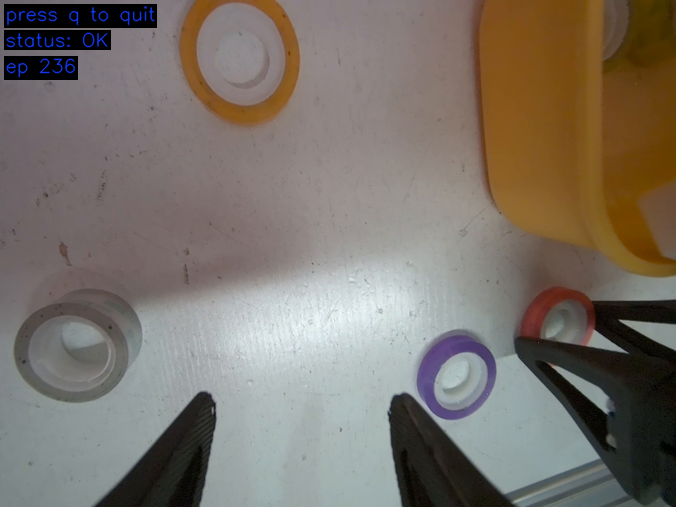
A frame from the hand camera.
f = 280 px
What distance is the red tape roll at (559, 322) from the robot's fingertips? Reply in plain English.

Around 0.206m, I'd say.

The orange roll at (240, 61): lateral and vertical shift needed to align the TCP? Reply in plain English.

You'd go 0.028m left and 0.102m up.

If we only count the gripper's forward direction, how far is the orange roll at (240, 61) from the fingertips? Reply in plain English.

Roughly 0.097m ahead of the tips.

